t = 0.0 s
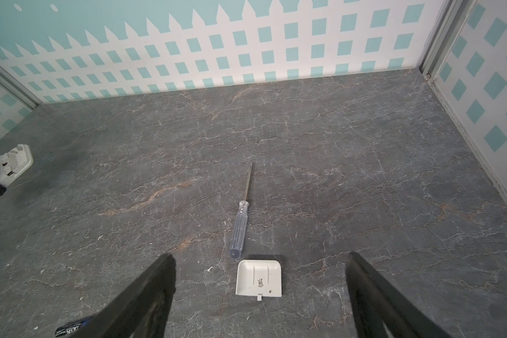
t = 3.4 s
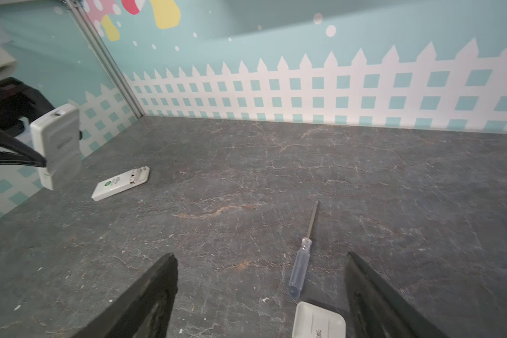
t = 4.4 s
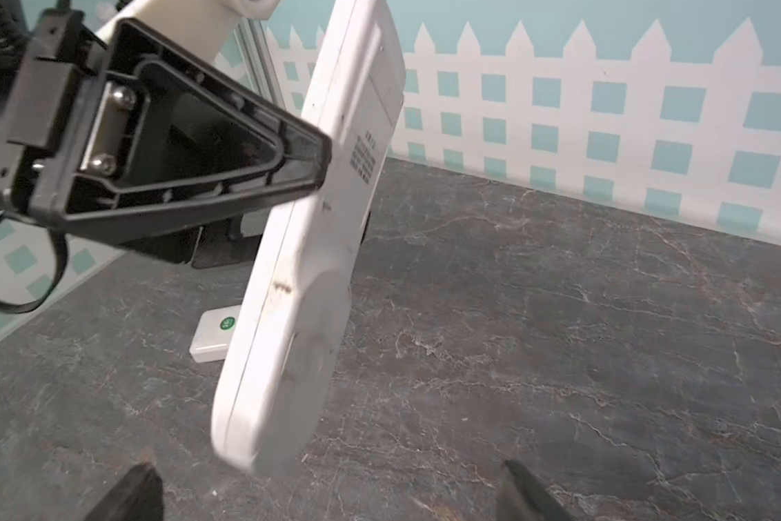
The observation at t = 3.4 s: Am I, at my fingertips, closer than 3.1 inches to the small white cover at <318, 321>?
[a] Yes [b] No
b

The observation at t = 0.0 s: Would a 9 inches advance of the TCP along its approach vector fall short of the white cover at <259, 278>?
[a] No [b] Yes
a

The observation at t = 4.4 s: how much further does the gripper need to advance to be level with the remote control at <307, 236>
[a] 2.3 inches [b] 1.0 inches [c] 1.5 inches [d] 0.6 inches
a

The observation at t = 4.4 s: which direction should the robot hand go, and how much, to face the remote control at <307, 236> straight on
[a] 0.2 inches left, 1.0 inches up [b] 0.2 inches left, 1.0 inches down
a

